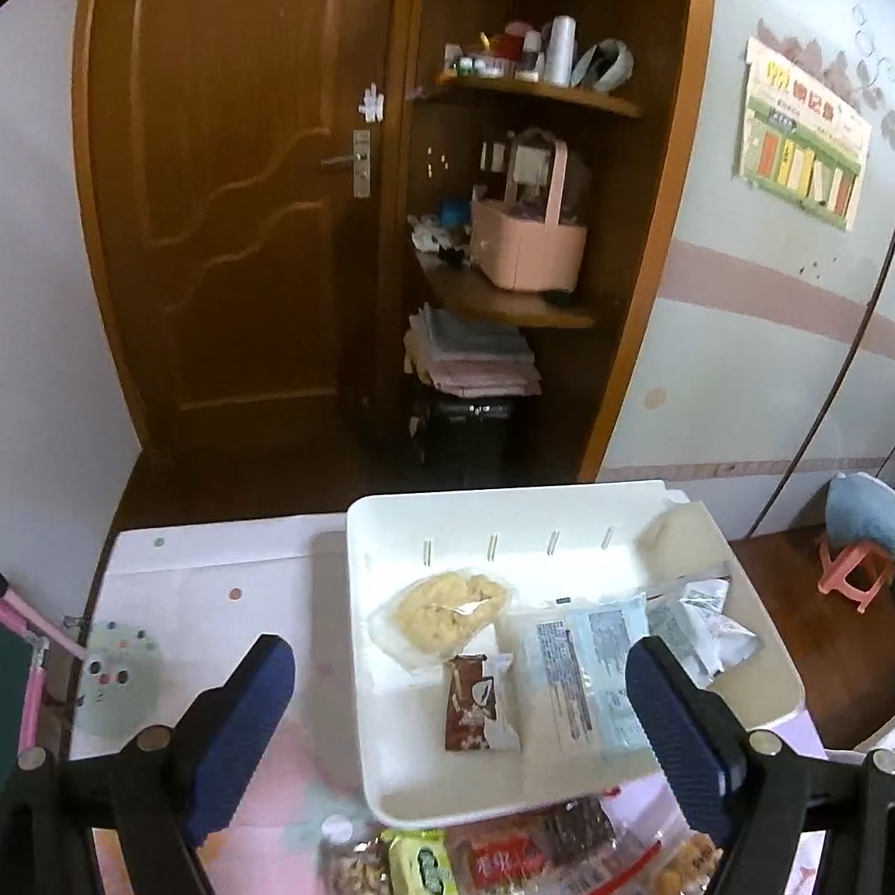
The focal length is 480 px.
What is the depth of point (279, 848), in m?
0.25
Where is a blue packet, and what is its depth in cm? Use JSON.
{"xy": [582, 681], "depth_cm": 33.4}
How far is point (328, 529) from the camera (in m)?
0.46
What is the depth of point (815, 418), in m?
1.06
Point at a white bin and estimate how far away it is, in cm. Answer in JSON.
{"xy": [761, 624], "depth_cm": 31.7}
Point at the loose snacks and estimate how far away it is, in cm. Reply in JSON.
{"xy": [481, 867], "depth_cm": 23.5}
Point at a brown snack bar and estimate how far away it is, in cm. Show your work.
Pixel: (477, 704)
Edge pixels: (447, 704), (507, 702)
Apparent size = √((507 - 447)² + (704 - 702)²) = 60 px
Real size ≈ 4.4 cm
Distance from the camera = focal length × real size / apparent size = 480 × 4.4 / 60 = 35.2 cm
